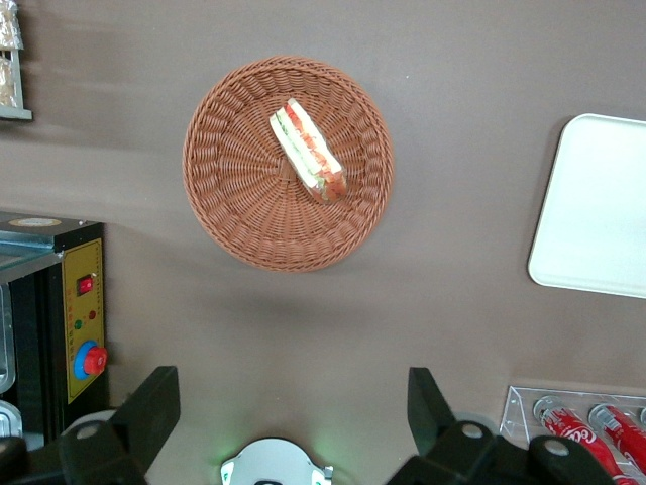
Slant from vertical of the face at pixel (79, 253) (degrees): 2°
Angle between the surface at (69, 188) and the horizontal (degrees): 0°
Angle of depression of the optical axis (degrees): 78°
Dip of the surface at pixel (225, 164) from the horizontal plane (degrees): 2°
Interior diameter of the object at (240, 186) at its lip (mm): 274 mm
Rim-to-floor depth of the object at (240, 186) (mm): 44 mm
